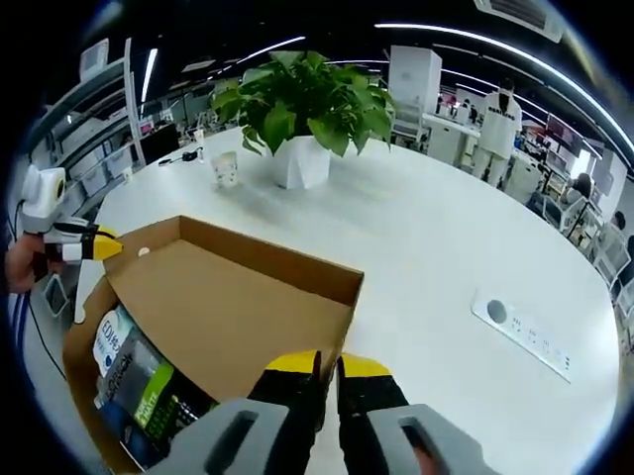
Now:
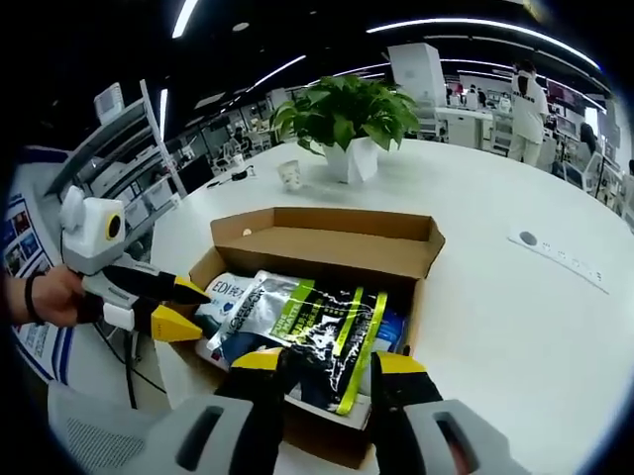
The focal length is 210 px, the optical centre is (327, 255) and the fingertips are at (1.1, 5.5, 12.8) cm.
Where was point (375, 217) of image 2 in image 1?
[293, 259]
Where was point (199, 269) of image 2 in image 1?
[91, 302]
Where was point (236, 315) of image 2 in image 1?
[112, 376]
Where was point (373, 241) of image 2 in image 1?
[281, 293]
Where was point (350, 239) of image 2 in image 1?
[253, 284]
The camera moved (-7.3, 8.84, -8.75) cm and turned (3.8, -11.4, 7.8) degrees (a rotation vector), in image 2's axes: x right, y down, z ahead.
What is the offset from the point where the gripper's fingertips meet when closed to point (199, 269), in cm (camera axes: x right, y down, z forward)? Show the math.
Same point in image 1: (91, 302)
Lens distortion: too large to triangulate
Estimated depth ~ 26.8 cm
Right of the camera ~ -19.0 cm
Down from the camera ~ 2.1 cm
From the fingertips = (right, down, depth) - fingertips = (-19.0, 2.1, 26.8) - (1.1, 5.5, 12.8) = (-20.1, -3.4, 14.0) cm
Between the fingers? no
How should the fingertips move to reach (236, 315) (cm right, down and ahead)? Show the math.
Same point in image 1: (112, 376)
Lens distortion: too large to triangulate
Estimated depth ~ 20.8 cm
Right of the camera ~ -10.0 cm
Down from the camera ~ 6.6 cm
From the fingertips = (right, down, depth) - fingertips = (-10.0, 6.6, 20.8) - (1.1, 5.5, 12.8) = (-11.1, 1.1, 8.0) cm
Between the fingers? no
